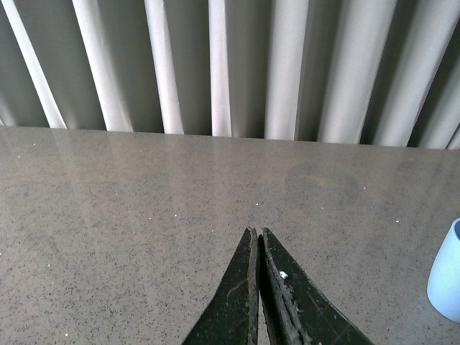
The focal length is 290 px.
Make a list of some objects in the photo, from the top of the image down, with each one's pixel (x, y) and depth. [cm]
1. white curtain: [374, 72], 57.5 cm
2. light blue cup: [443, 285], 31.0 cm

